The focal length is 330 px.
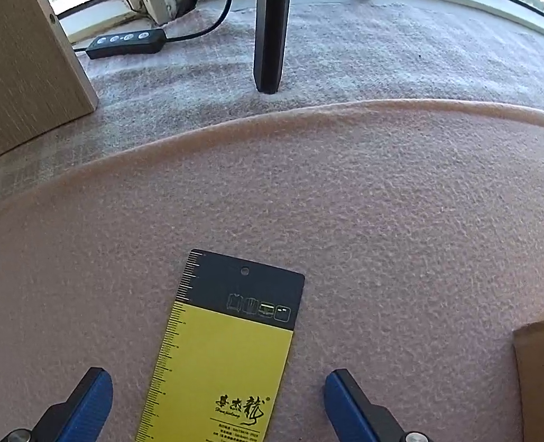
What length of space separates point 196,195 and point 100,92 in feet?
0.411

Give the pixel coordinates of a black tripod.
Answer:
(272, 3)

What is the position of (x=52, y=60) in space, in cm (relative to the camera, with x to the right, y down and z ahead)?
(-12.3, -10.6, 14.8)

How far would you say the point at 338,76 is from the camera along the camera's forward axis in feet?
0.636

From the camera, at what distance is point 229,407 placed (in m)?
0.108

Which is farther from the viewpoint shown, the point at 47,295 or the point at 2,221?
the point at 2,221

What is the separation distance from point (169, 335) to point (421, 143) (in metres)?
0.161

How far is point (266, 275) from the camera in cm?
13.3

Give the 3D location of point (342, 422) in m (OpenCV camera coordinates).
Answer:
(0.025, 0.063, 0.089)

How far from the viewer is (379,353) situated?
118mm

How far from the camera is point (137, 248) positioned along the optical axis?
0.140 metres

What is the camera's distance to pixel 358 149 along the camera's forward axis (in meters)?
0.162

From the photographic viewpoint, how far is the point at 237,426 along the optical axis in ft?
0.344

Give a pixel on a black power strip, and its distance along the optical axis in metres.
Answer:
(126, 40), 0.213 metres

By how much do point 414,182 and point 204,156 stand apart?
10.6 cm

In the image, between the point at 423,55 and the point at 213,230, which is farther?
the point at 423,55

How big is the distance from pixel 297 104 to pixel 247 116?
0.095 ft

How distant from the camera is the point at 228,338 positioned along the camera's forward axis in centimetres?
12.1

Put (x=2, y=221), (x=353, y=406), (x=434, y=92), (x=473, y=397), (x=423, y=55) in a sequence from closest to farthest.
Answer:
1. (x=353, y=406)
2. (x=473, y=397)
3. (x=2, y=221)
4. (x=434, y=92)
5. (x=423, y=55)
